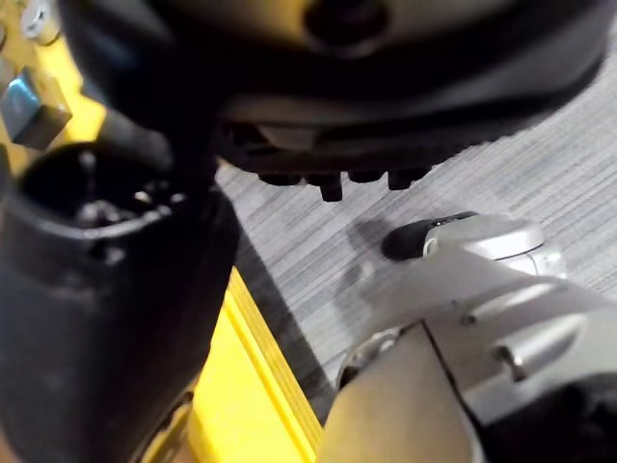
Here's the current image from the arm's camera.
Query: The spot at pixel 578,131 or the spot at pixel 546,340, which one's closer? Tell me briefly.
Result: Should be the spot at pixel 546,340.
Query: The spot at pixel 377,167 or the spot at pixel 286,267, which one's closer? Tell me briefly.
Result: Should be the spot at pixel 377,167.
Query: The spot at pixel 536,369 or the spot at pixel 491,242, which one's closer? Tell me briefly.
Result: Should be the spot at pixel 536,369.
